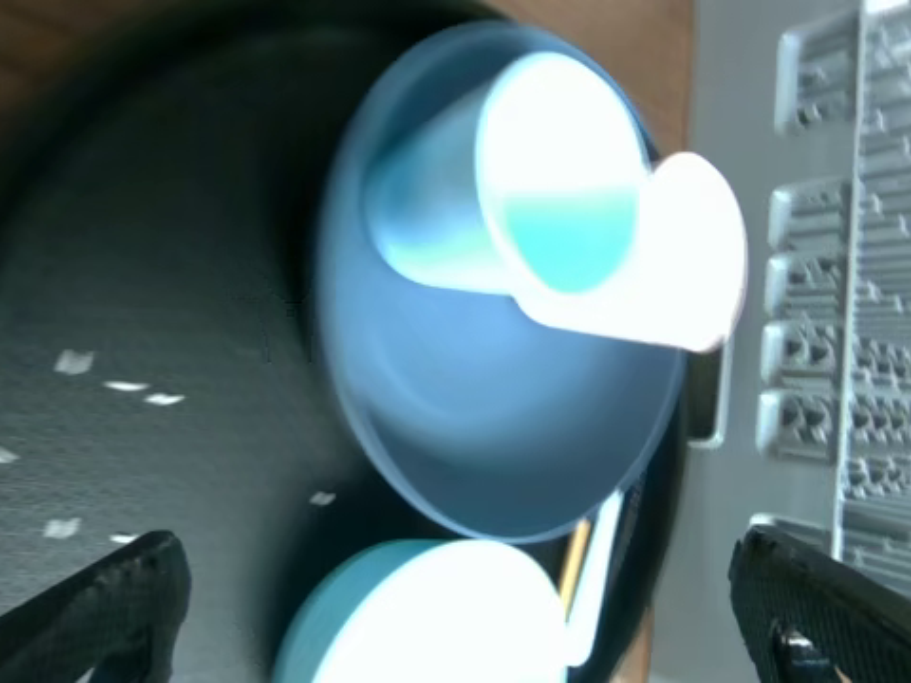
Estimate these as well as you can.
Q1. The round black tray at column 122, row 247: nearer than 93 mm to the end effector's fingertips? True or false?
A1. false

